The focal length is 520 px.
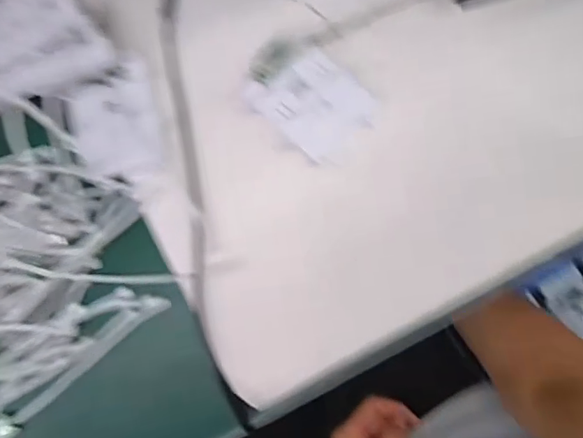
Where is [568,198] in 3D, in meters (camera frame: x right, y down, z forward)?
(0.187, -0.014, 0.348)

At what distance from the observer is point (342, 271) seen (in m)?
0.39

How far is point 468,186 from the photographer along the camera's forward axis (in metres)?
0.36

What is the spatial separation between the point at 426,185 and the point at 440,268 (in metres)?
0.06

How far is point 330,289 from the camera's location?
383 mm

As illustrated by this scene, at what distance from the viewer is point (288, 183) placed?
0.38m

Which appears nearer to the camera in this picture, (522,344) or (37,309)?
(37,309)

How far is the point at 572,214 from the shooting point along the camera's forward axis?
0.35 meters

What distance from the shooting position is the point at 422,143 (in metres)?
0.37

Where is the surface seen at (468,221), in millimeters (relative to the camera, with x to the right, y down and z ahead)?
(125, 1, 366)

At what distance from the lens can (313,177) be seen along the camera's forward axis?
38.0cm

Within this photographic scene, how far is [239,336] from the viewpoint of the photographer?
36.2 cm

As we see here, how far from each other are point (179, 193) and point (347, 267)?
134mm

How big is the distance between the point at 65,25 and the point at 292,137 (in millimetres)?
160

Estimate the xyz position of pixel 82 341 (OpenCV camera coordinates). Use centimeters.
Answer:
(-14.3, 8.3, 35.4)

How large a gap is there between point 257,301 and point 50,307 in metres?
0.14

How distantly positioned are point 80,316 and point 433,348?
31.8 centimetres

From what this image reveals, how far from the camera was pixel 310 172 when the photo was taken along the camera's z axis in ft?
1.25

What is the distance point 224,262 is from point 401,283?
0.13 metres

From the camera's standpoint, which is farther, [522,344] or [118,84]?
[522,344]

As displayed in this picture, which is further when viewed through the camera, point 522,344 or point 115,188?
point 522,344
